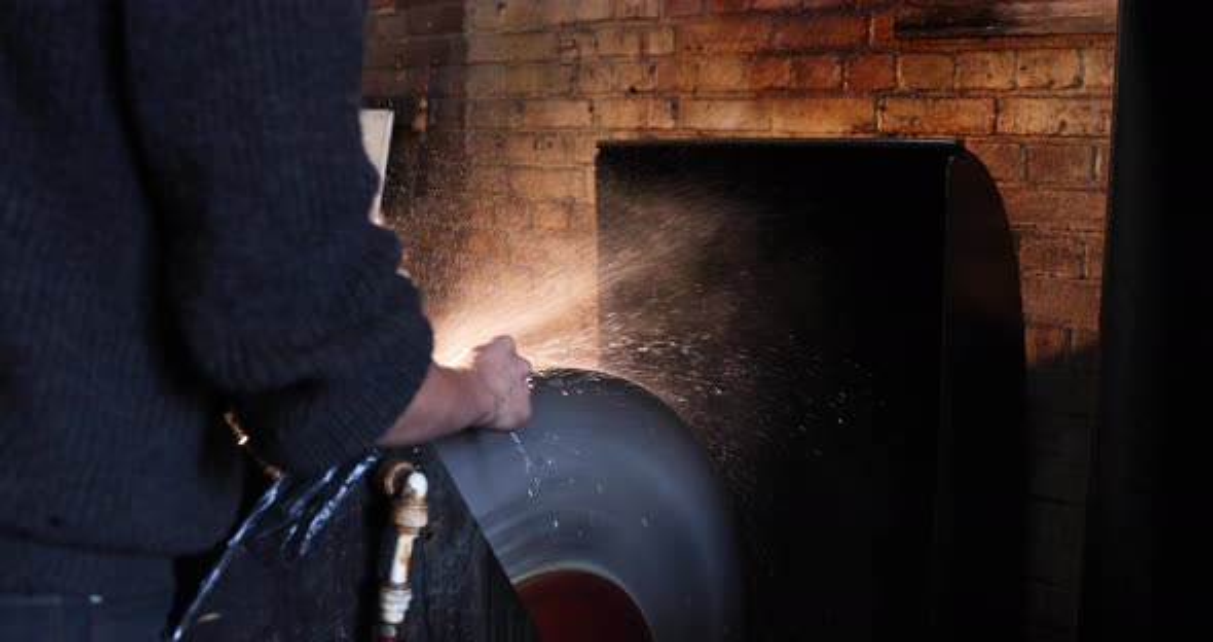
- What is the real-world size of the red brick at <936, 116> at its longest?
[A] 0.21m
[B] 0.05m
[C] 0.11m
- [A] 0.21m
